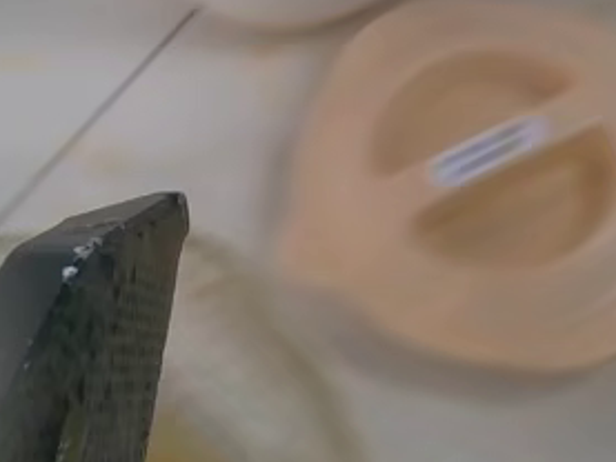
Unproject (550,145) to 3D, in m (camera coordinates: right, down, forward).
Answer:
(0.075, -0.027, 0.266)

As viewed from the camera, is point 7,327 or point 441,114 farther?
point 441,114

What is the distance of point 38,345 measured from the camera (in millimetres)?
64

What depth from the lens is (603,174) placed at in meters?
0.262

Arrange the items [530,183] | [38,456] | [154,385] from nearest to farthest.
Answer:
[38,456]
[154,385]
[530,183]

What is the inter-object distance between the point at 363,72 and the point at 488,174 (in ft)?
0.191

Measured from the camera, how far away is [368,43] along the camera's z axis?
298 millimetres

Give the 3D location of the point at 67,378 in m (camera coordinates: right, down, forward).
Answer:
(-0.018, 0.011, 0.068)

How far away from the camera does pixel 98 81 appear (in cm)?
32.5

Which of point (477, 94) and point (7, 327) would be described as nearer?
point (7, 327)

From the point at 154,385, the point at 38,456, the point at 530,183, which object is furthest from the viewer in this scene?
the point at 530,183

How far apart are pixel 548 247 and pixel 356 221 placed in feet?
0.188

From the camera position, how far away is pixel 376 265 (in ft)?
0.839

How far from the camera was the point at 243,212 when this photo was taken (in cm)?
29.1

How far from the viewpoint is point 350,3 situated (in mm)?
309

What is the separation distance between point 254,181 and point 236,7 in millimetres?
65

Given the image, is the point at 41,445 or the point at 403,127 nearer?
the point at 41,445

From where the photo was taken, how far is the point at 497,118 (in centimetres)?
27.7

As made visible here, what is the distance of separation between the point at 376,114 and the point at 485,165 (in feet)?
0.131

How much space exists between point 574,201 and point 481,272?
0.039m

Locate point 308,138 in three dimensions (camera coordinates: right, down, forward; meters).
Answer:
(0.000, -0.030, 0.284)

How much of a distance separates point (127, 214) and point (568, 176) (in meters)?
0.203

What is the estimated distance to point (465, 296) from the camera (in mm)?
247
